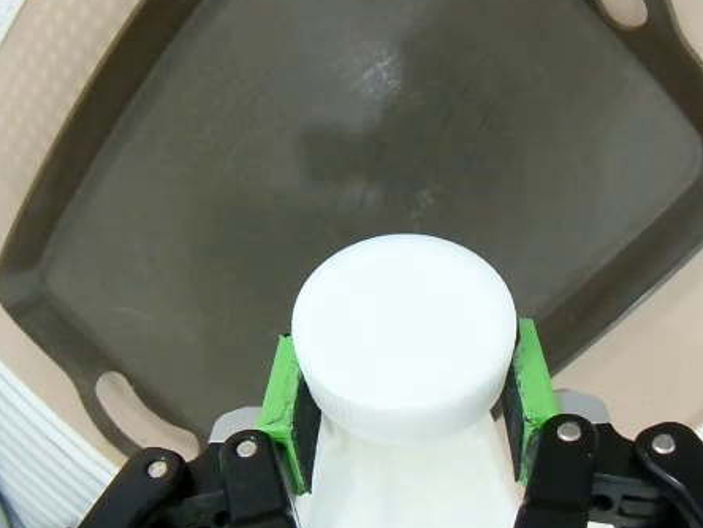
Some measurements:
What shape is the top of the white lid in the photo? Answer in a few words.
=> Round, like a disc
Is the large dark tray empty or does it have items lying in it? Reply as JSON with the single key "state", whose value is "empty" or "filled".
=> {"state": "empty"}
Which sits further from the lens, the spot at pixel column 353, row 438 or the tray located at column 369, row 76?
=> The tray located at column 369, row 76.
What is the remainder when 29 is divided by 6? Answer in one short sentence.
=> The remainder is 5.
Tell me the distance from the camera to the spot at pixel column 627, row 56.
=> Approximately 245mm.
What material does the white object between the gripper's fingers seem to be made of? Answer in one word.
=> Plastic
